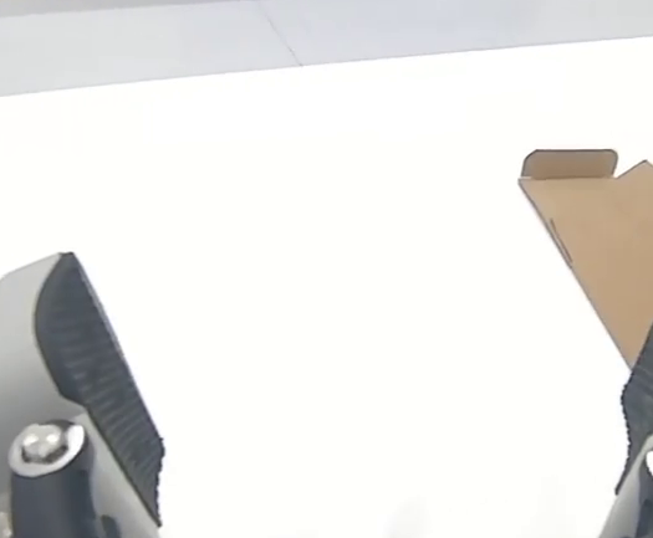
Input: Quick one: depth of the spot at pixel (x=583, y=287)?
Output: 13.5 in.
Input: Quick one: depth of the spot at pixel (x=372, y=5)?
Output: 77.9 in.
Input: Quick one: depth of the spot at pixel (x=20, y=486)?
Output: 3.0 in.
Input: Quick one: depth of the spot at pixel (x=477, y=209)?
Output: 15.2 in.
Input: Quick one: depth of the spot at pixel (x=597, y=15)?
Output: 83.1 in.
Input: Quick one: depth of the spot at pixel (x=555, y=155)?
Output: 15.5 in.
